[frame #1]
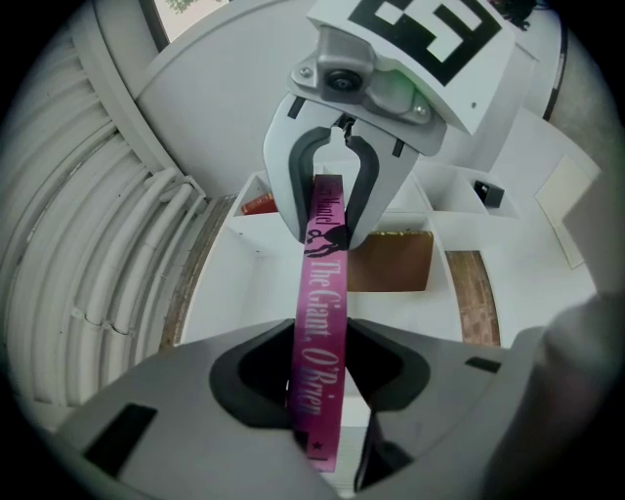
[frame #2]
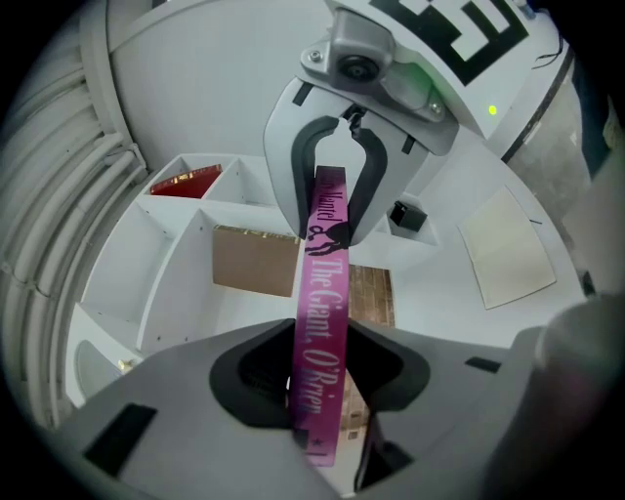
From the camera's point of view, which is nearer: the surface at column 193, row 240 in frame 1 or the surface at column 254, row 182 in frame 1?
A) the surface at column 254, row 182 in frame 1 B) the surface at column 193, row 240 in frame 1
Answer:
A
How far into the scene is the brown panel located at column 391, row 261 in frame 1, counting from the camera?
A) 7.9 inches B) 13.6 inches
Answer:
B
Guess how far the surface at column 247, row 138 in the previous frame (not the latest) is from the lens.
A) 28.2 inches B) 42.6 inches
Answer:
A
